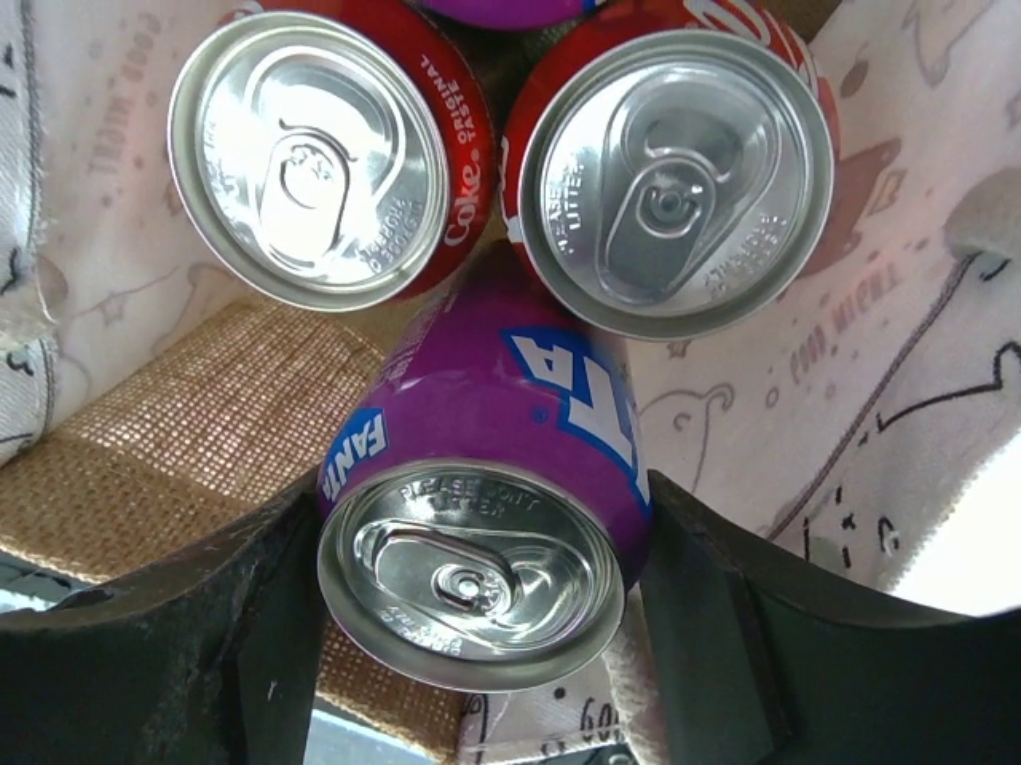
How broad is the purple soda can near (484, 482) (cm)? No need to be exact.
6 centimeters

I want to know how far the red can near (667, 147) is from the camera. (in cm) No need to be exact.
10 centimeters

